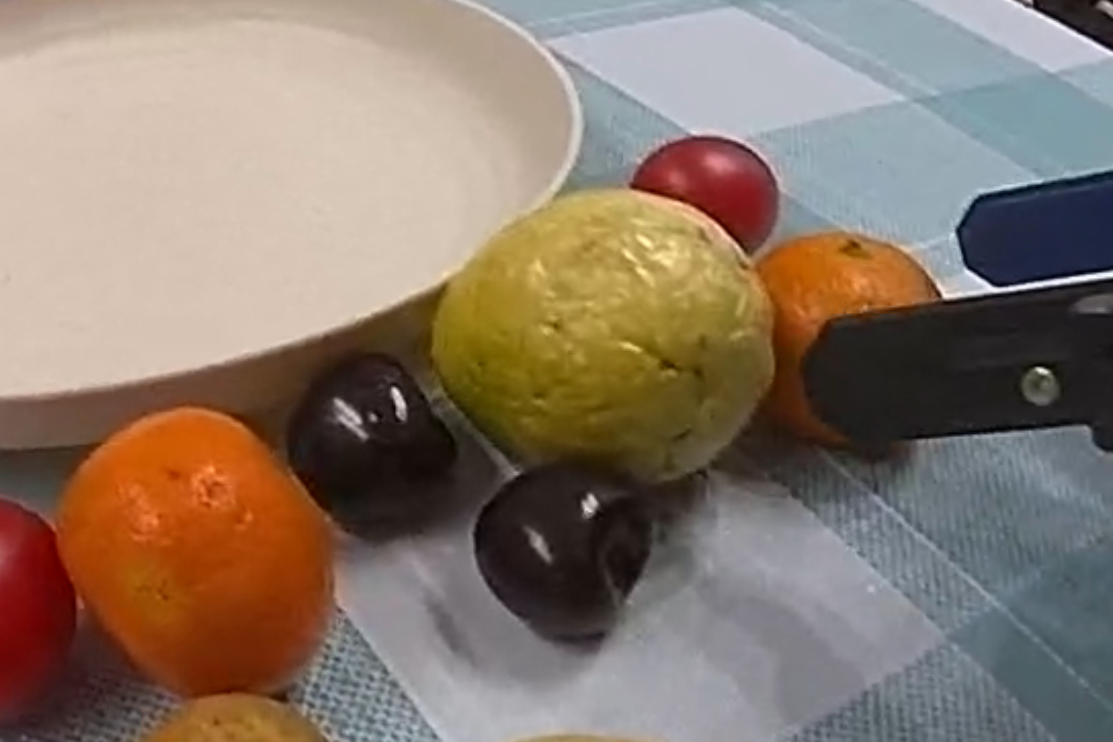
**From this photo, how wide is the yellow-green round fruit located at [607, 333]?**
4.7 cm

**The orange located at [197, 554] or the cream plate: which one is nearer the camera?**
the orange

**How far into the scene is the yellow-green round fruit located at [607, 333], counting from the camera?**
17.8 cm

